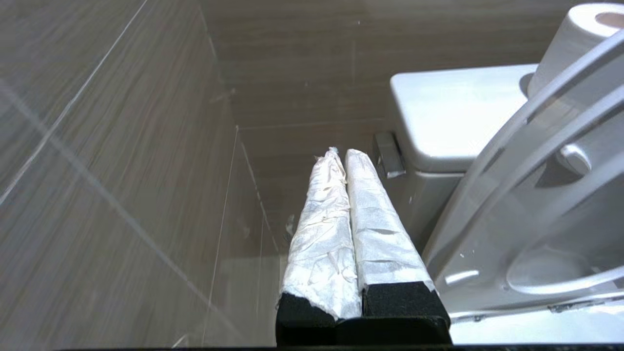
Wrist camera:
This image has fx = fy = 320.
From where the camera stands, is point x=105, y=101 or point x=175, y=323 closer? point x=105, y=101
From where the camera stands, is point x=62, y=201 or point x=232, y=312 closer? point x=62, y=201
From where the camera stands, is point x=86, y=168 or point x=167, y=236 closer? point x=86, y=168
What is the distance between the camera and point x=573, y=211, in cm? approximately 30.5 centimeters
Say how far point x=86, y=168 is from point x=167, y=236. (Unit: cm) approximately 12.2 centimeters
Give me the direct distance from point x=232, y=312 to point x=62, y=201. (Unit: cm) approximately 37.7 centimeters
